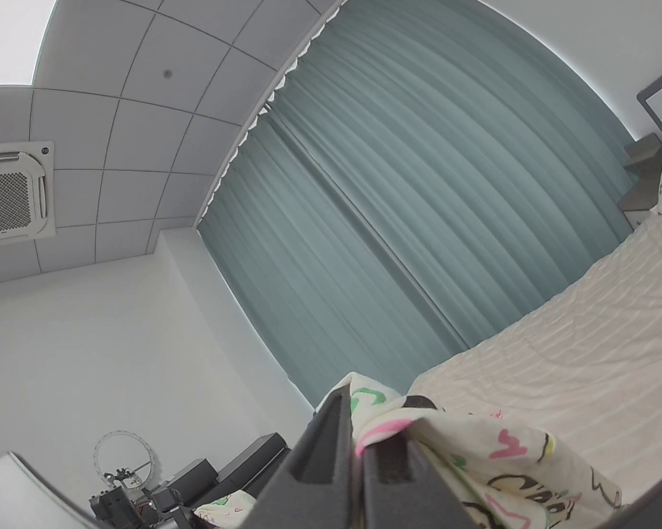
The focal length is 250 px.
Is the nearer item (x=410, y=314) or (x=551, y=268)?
(x=551, y=268)

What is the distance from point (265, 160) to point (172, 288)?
1.718 meters

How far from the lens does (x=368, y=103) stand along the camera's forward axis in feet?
5.054

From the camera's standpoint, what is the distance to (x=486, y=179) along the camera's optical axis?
1.261 meters

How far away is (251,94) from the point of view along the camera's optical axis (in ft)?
6.103

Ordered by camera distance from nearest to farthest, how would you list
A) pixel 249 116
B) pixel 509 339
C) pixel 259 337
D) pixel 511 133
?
1. pixel 509 339
2. pixel 511 133
3. pixel 249 116
4. pixel 259 337

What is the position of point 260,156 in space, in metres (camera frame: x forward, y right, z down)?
(2.143, -0.660, -0.989)

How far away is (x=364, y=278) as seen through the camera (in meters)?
1.816

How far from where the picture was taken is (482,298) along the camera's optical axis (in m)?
1.400

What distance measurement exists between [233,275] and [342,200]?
1.509 m

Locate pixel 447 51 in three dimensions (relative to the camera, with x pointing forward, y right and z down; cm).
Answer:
(117.5, 72.5, -136.5)

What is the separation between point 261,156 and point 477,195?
182.4 centimetres

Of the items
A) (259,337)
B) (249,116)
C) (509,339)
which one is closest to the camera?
(509,339)

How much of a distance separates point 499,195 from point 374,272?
3.183 ft

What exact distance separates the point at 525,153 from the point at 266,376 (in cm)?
273.7

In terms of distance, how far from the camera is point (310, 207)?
1.946 metres

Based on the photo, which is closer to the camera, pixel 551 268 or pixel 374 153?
pixel 551 268

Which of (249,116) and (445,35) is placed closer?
(445,35)

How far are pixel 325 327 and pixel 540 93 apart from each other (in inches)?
89.72

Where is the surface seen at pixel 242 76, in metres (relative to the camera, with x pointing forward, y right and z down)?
(1.664, -0.738, -1.508)

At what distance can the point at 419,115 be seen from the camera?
1385mm

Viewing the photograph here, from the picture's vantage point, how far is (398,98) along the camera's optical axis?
1425mm

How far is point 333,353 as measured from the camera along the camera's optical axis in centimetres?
209.5
